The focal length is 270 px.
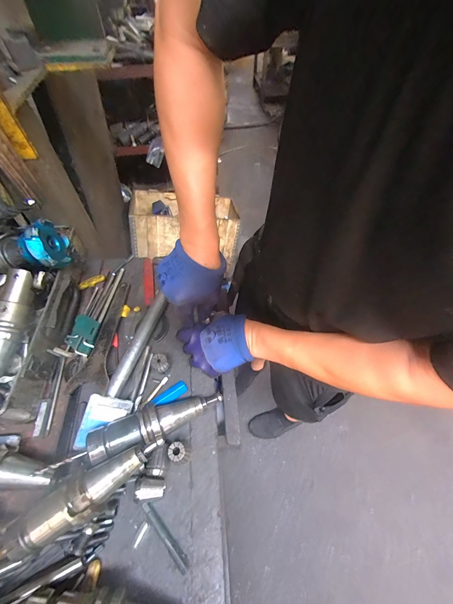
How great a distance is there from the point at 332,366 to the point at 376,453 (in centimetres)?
104.0

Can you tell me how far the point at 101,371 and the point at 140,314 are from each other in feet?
0.426

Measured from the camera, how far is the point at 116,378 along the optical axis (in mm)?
445

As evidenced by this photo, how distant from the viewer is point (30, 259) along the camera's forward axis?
0.460 metres

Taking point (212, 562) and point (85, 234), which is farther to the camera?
point (85, 234)

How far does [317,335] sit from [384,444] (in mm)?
1049

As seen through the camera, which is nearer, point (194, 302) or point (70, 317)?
point (194, 302)

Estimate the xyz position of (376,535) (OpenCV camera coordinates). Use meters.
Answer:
(0.543, 0.845, 0.969)

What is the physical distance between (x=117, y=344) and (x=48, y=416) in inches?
5.87

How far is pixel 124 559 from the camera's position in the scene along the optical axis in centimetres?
34.3

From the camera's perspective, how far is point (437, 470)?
1.052 meters

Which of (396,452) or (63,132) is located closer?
(63,132)

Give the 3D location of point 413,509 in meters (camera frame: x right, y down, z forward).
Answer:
(0.696, 0.773, 0.999)

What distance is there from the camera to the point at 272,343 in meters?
0.411

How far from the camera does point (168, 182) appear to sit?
1.429 meters

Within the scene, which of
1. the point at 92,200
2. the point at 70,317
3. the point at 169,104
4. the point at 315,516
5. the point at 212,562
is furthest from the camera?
the point at 315,516

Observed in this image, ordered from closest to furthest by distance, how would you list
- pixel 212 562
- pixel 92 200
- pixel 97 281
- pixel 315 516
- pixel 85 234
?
pixel 212 562, pixel 97 281, pixel 85 234, pixel 92 200, pixel 315 516

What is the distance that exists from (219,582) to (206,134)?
1.781 ft

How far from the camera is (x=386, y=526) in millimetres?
981

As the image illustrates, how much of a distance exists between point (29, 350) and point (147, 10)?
4.674 ft

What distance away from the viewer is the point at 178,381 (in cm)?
45.9

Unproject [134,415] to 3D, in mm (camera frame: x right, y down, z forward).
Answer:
(-135, 166, 393)

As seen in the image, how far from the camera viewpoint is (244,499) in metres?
1.014
